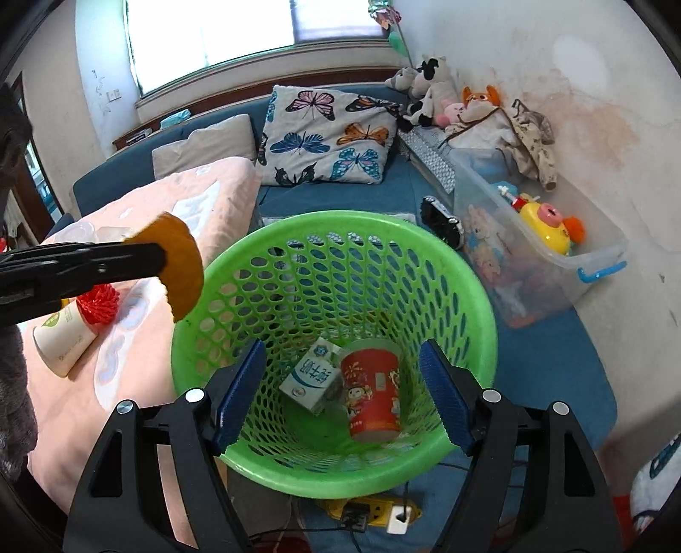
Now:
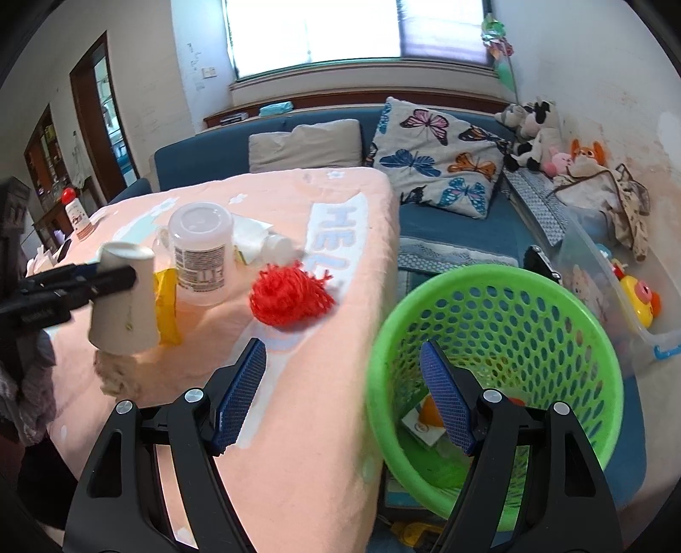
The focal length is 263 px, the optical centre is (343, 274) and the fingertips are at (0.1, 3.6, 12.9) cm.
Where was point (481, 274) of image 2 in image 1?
[295, 224]
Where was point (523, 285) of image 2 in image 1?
[349, 226]
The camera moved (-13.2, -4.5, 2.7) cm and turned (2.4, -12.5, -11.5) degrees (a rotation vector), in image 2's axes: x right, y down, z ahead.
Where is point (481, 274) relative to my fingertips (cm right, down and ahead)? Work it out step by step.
Same point in image 1: (295, 224)
Lens distortion: too large to triangulate
Depth by eye ≈ 25.8 cm
Right of the camera ≈ 15.0 cm
Down from the camera ≈ 0.0 cm
From the fingertips = (right, down, depth) − fingertips = (15.0, 0.0, 25.8) − (0.1, 3.6, 12.9) = (14.9, -3.6, 12.9) cm
Between the fingers? no
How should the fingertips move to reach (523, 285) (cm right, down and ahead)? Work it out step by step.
Same point in image 1: (349, 226)
Lens distortion: too large to triangulate
Depth by eye ≈ 25.0 cm
Right of the camera ≈ 20.8 cm
Down from the camera ≈ 1.3 cm
From the fingertips = (right, down, depth) − fingertips = (20.8, 1.3, 25.0) − (0.1, 3.6, 12.9) = (20.7, -2.3, 12.1) cm
Between the fingers? no
